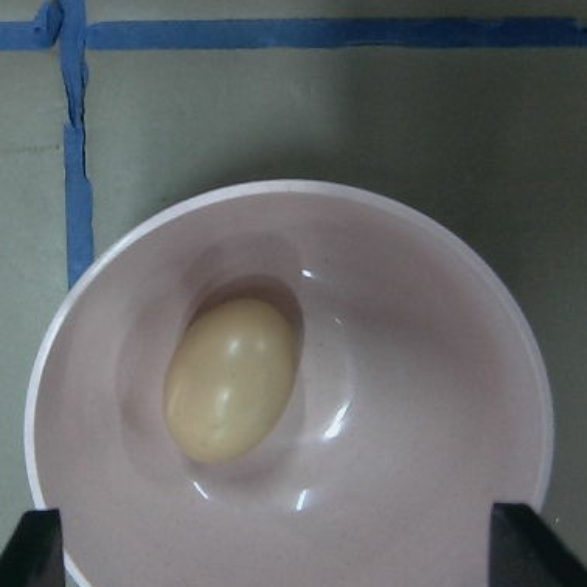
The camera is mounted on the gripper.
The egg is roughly 4.2cm across.
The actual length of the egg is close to 5.9cm.
